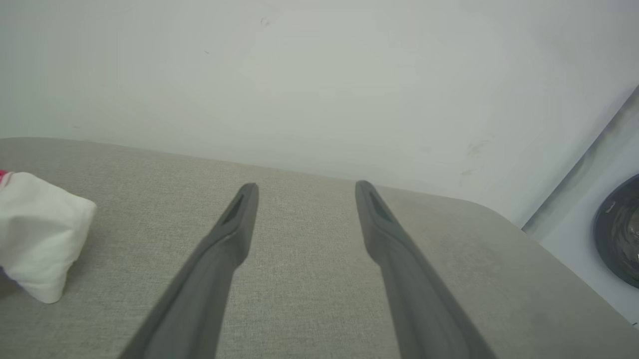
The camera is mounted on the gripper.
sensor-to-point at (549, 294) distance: 378mm
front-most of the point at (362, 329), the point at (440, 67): the point at (362, 329)
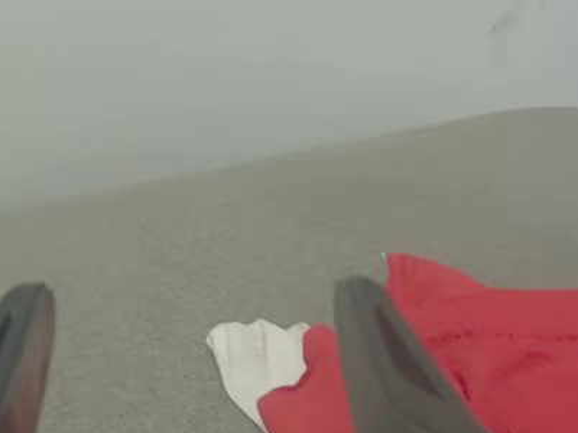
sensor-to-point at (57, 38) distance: 577mm
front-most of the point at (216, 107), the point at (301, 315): the point at (301, 315)
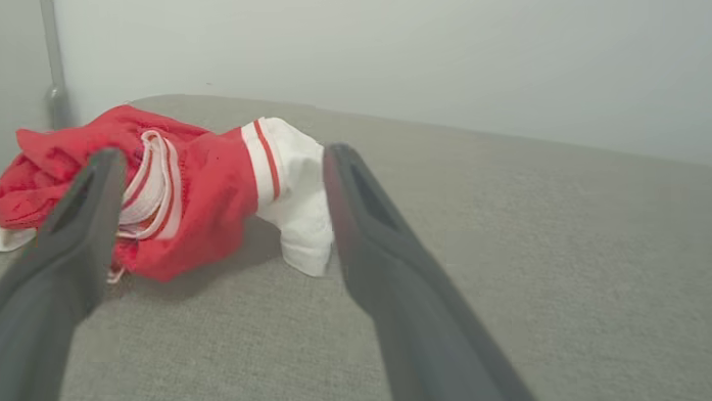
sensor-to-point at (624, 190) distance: 466mm
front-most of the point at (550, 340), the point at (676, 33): the point at (550, 340)
